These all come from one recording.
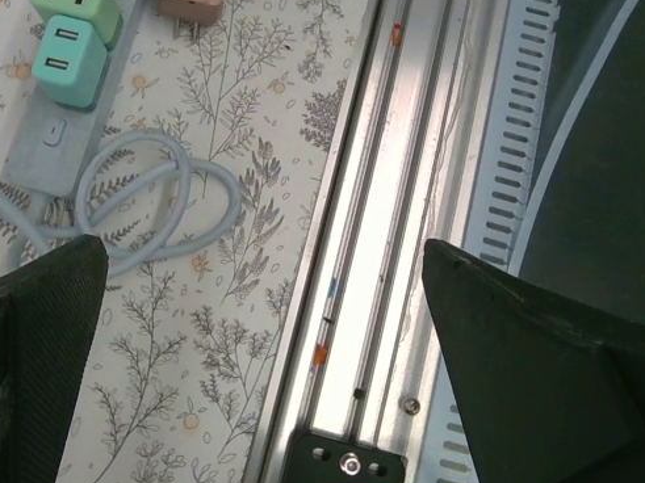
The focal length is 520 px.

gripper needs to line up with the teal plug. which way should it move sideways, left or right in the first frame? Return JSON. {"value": "left"}
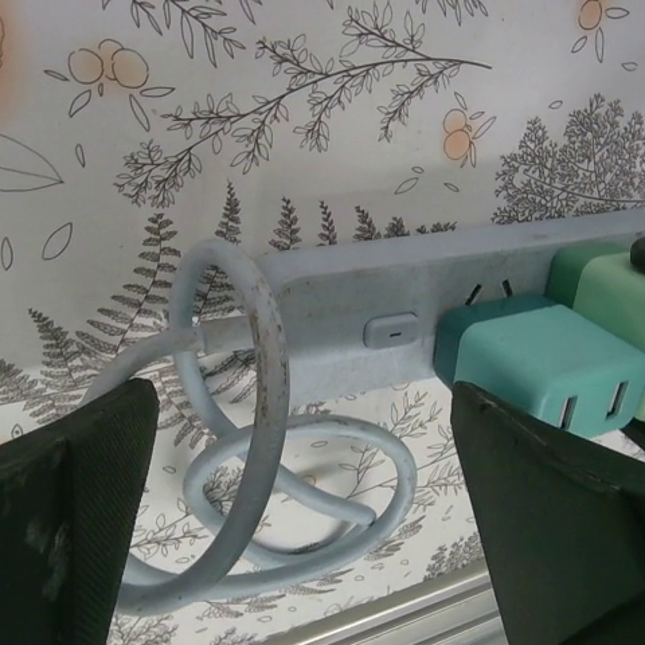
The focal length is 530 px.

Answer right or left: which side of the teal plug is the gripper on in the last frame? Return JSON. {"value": "left"}
